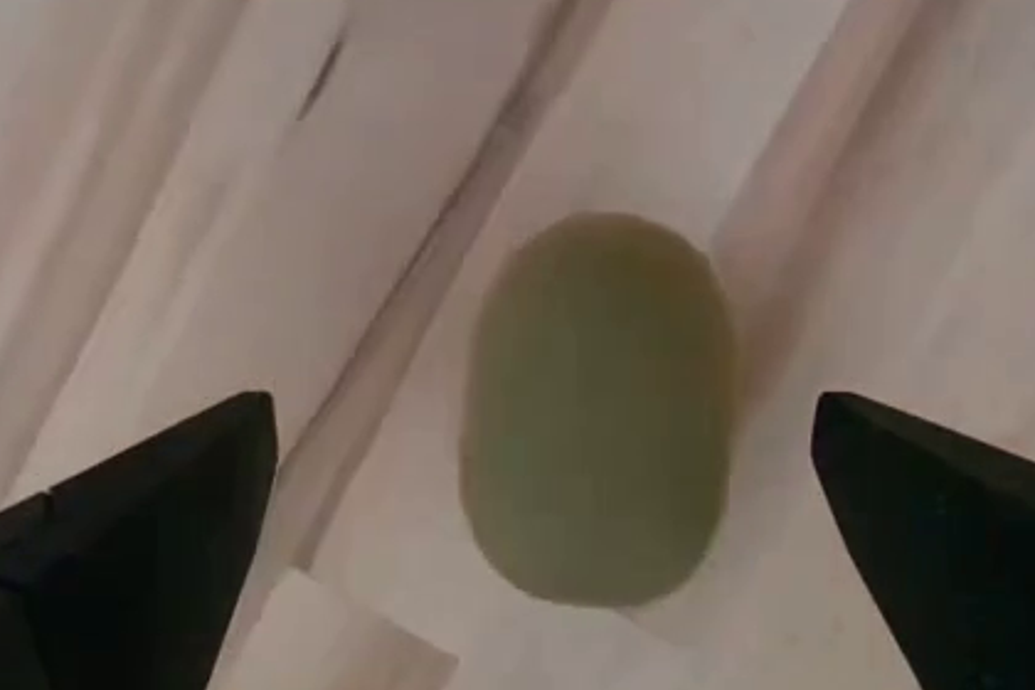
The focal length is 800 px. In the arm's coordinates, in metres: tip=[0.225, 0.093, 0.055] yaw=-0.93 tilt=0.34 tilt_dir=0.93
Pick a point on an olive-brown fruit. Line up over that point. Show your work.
Olive-brown fruit: pixel (595, 410)
Where the gripper would land: (555, 411)
Error right in the picture ≈ 0.006 m
Error up in the picture ≈ 0.001 m
Picture right, in the arm's axes = (cos(yaw), sin(yaw)) = (cos(-0.93), sin(-0.93)) = (0.598, -0.802)
Picture up, in the arm's axes = (-sin(yaw), cos(yaw)) = (0.802, 0.598)
Move = error right × picture right + error up × picture up = 0.006 × (0.598, -0.802) + 0.001 × (0.802, 0.598) = (0.004, -0.004) m
New position = tip + move = (0.225, 0.093) + (0.004, -0.004) = (0.229, 0.089) m
Distance to move = √(0.004² + (-0.004)²) = 0.006 m
Lined up already (within 0.02 m)? 0.006 < 0.02, so yes
